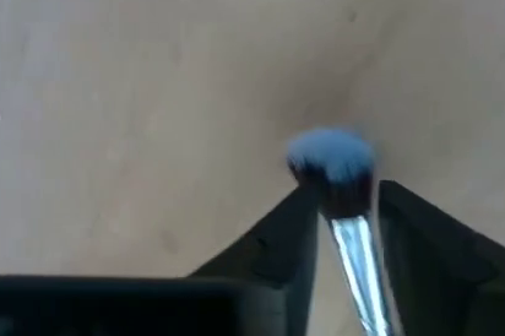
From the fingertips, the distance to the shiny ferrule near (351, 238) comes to 0.016 m.
